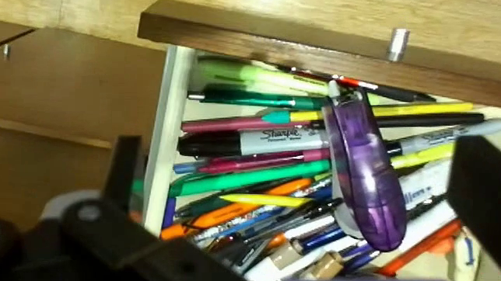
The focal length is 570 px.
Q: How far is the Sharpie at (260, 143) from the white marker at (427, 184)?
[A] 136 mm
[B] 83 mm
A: [A] 136 mm
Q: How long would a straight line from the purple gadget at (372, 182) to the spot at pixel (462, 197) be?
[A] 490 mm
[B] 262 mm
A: [B] 262 mm
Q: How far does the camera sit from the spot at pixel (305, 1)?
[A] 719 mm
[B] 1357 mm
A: [B] 1357 mm
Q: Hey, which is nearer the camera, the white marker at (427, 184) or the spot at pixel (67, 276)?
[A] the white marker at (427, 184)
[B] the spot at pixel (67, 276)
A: [B] the spot at pixel (67, 276)
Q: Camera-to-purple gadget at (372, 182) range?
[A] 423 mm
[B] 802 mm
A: [A] 423 mm
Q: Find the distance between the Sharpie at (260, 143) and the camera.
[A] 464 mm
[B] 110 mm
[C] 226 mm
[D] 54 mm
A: [A] 464 mm
